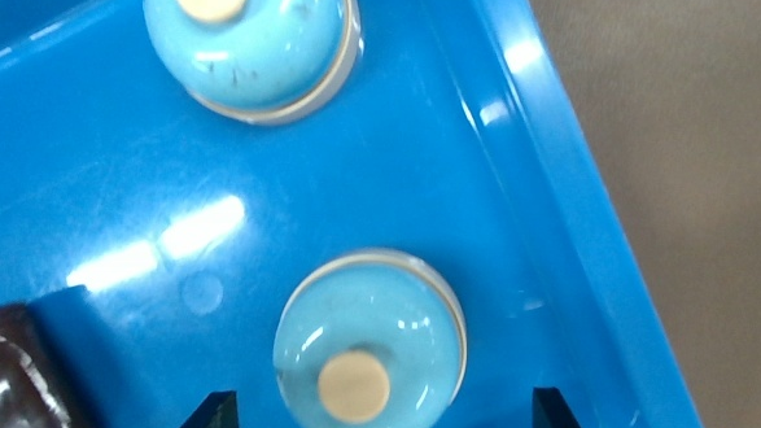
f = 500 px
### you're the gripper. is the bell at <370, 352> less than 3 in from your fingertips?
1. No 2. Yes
2. Yes

